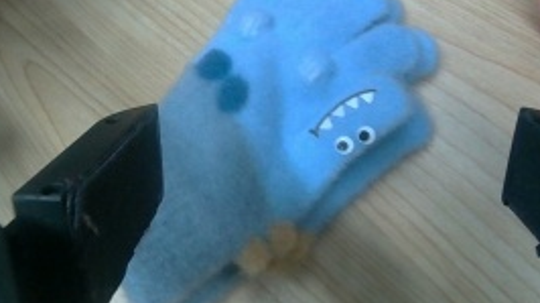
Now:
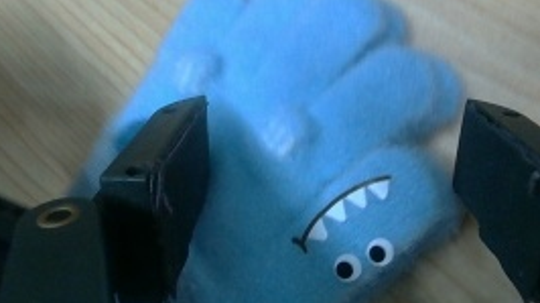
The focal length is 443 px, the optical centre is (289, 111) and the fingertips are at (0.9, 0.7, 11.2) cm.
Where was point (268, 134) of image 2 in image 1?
[302, 66]
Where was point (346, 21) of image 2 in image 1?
[361, 5]
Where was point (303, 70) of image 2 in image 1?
[329, 31]
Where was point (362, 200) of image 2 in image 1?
[355, 104]
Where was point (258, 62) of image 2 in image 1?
[298, 23]
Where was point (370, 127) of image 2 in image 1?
[373, 74]
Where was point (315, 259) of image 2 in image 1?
[324, 141]
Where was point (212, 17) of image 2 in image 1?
out of view
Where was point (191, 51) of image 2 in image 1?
[252, 12]
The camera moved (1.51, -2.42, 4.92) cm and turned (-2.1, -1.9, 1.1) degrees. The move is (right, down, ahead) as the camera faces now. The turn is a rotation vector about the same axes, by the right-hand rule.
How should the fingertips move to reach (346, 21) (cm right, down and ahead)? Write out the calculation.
In image 1: (361, 5)
Lens distortion: small
With the camera's turn undone = (361, 5) rotated by (2.1, 1.9, -1.1) degrees = (375, -15)
Disparity in y = -15 − 21 = -36 px
Pixels from centre = -15 − 111 = -126 px
Depth = (focal length × move down − pixels from centre × move ahead) ÷ disparity = (443 × (-2.42) − (-126) × 4.92) ÷ (-36) = (-1072.06 − (-619.92)) ÷ (-36) = -452.14 ÷ (-36) = 12.6 cm
Right of the camera = (x − centre x) × depth ÷ focal length = (346 − 289) × 12.6 ÷ 443 = 1.6 cm
Down from the camera = (y − centre y) × depth ÷ focal length = (21 − 111) × 12.6 ÷ 443 = -2.6 cm
Offset = (right, down, depth) − fingertips = (1.6, -2.6, 12.6) − (0.9, 0.7, 11.2) = (0.7, -3.3, 1.4) cm
Would closing now pinch that exact spot? no
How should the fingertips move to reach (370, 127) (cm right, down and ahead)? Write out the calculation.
In image 1: (373, 74)
Lens distortion: small
With the camera's turn undone = (373, 74) rotated by (2.1, 1.9, -1.1) degrees = (388, 56)
Disparity in y = 56 − 127 = -71 px
Pixels from centre = 56 − 111 = -55 px
Depth = (focal length × move down − pixels from centre × move ahead) ÷ disparity = (443 × (-2.42) − (-55) × 4.92) ÷ (-71) = (-1072.06 − (-270.6)) ÷ (-71) = -801.46 ÷ (-71) = 11.3 cm
Right of the camera = (x − centre x) × depth ÷ focal length = (370 − 289) × 11.3 ÷ 443 = 2.1 cm
Down from the camera = (y − centre y) × depth ÷ focal length = (127 − 111) × 11.3 ÷ 443 = 0.4 cm
Offset = (right, down, depth) − fingertips = (2.1, 0.4, 11.3) − (0.9, 0.7, 11.2) = (1.2, -0.3, 0.1) cm
Would closing now pinch that exact spot? yes
